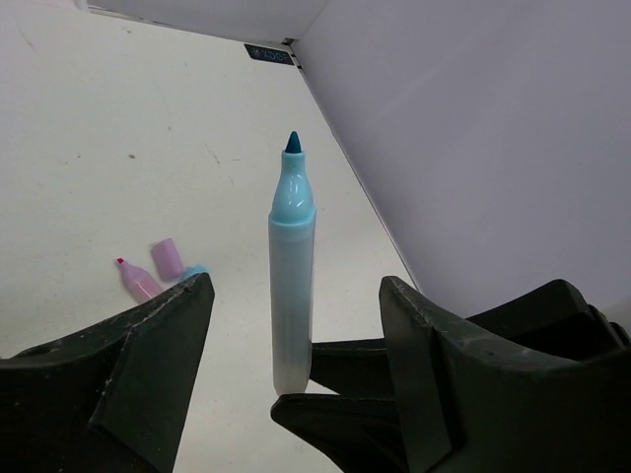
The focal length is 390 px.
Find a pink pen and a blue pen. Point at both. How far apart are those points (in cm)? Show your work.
Pink pen: at (139, 281), depth ≈ 38.0 cm
Blue pen: at (292, 216), depth ≈ 12.1 cm
Gap across the image ≈ 16.8 cm
Depth gap = 38.0 - 12.1 = 25.9 cm
Distance = √(gap across the image² + depth gap²) = √(16.8² + 25.9²) = 30.9 cm
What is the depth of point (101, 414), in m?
0.073
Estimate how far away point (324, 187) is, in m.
0.639
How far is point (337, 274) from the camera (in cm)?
57.1
